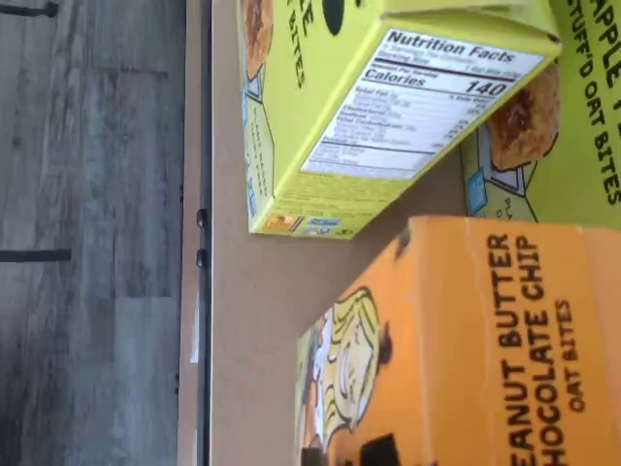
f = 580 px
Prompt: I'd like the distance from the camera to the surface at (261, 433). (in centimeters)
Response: 23.9

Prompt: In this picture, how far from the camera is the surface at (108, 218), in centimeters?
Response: 97.7

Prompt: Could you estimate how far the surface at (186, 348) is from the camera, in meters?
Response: 0.868

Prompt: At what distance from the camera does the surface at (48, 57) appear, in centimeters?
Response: 105.2

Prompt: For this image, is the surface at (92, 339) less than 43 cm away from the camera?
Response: no

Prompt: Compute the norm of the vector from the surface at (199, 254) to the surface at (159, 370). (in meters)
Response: 0.692

